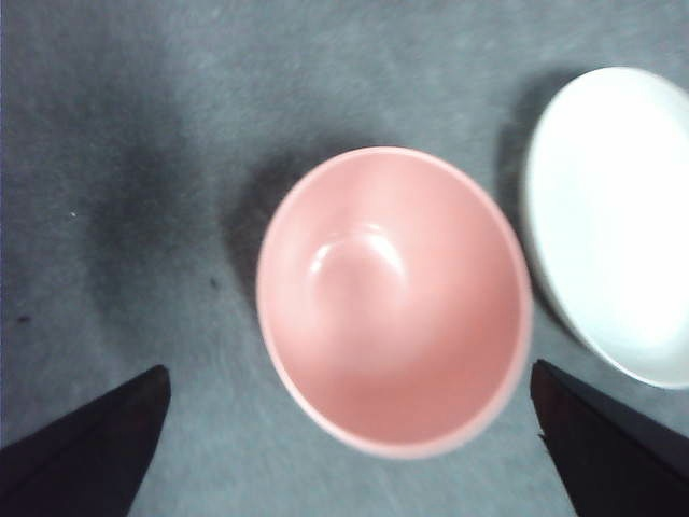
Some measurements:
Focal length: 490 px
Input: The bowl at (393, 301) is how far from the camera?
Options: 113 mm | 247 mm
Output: 247 mm
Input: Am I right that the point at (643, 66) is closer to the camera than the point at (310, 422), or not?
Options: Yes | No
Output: No
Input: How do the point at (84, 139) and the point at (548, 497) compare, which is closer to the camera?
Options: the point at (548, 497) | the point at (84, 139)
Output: the point at (84, 139)
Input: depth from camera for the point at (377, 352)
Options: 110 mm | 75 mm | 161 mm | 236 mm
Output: 236 mm
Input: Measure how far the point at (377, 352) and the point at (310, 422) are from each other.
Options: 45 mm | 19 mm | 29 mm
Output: 45 mm
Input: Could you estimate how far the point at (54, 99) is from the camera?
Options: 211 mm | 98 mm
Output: 211 mm
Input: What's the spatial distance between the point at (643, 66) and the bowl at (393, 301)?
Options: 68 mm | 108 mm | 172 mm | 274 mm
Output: 274 mm
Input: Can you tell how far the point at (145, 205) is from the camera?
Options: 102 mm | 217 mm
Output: 217 mm
